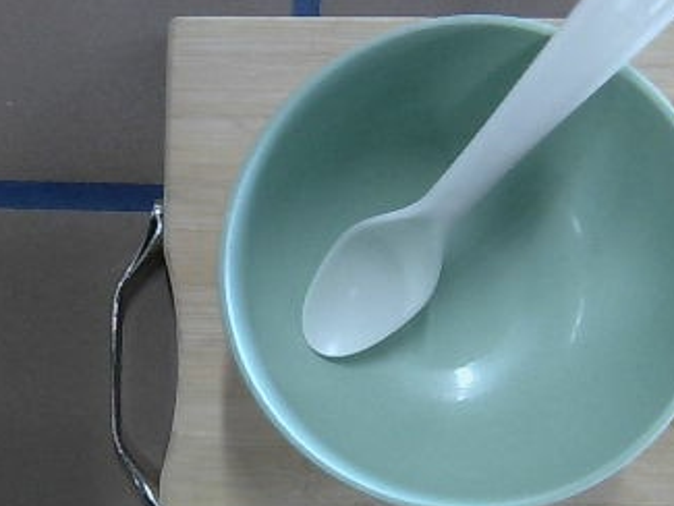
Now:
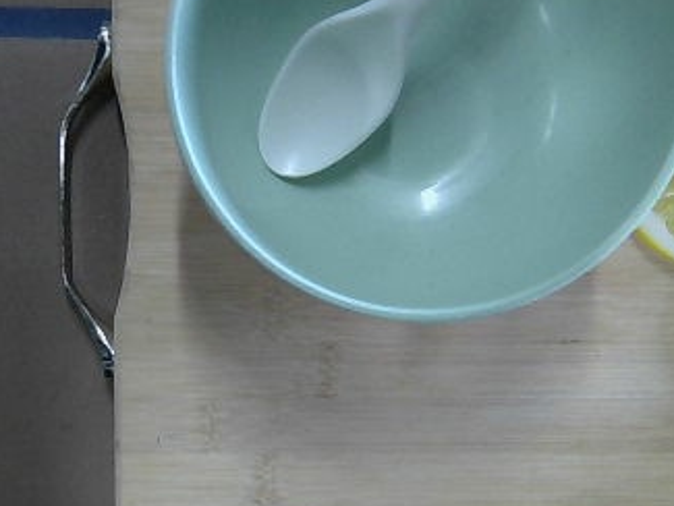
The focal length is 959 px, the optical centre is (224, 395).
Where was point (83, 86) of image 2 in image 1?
[136, 257]
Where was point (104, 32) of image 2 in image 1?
[157, 210]
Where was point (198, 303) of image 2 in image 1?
[241, 464]
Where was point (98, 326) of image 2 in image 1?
[145, 482]
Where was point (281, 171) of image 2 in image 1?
[320, 350]
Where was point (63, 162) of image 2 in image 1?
[114, 325]
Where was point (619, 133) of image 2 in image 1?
[645, 333]
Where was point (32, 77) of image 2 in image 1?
[87, 248]
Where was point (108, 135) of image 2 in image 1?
[158, 302]
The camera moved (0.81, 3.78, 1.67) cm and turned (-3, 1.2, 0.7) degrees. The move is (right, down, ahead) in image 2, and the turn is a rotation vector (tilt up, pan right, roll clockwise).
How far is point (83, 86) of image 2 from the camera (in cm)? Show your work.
Match in image 1: (136, 257)
Lens distortion: small
Corrected for the turn = (136, 257) rotated by (3, -1.2, -0.7) degrees = (113, 206)
Disparity in y = 206 - 86 = 120 px
Pixels from centre = 206 - 395 = -189 px
Depth = (focal length * move down - pixels from centre * move ahead) / disparity = (959 * 3.78 - (-189) * 1.67) / 120 = (3625.02 - (-315.63)) / 120 = 3940.65 / 120 = 32.8 cm
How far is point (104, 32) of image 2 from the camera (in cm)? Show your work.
Match in image 1: (157, 210)
Lens distortion: small
Corrected for the turn = (157, 210) rotated by (3, -1.2, -0.7) degrees = (133, 158)
Disparity in y = 158 - 32 = 126 px
Pixels from centre = 158 - 395 = -237 px
Depth = (focal length * move down - pixels from centre * move ahead) / disparity = (959 * 3.78 - (-237) * 1.67) / 126 = (3625.02 - (-395.79)) / 126 = 4020.81 / 126 = 31.9 cm
